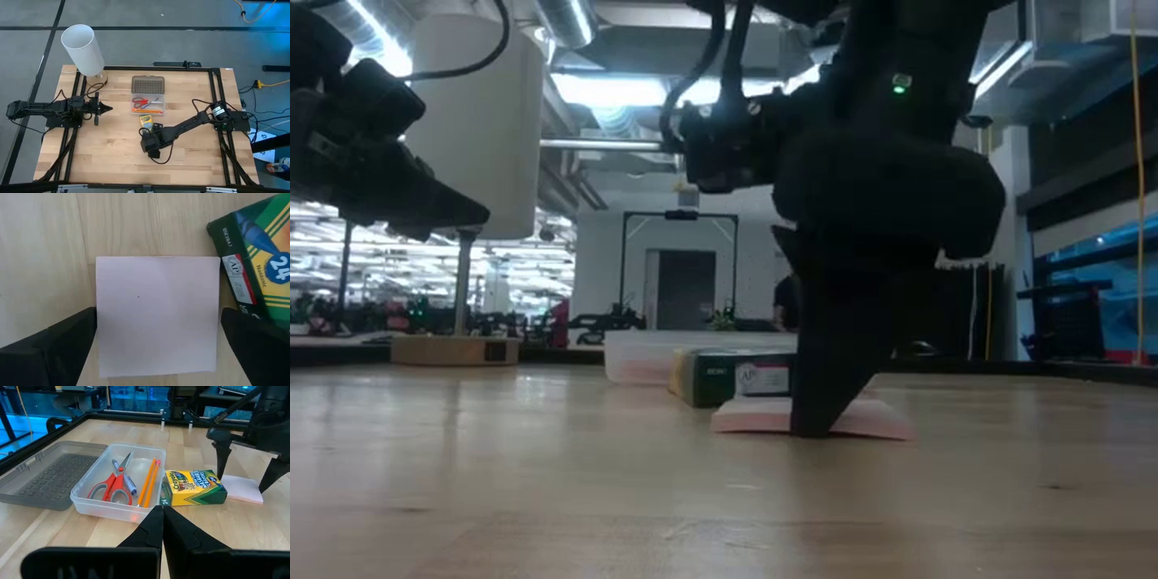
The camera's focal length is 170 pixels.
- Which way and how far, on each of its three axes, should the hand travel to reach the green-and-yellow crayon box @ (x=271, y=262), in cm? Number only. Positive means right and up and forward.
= (5.8, 3.7, -0.5)
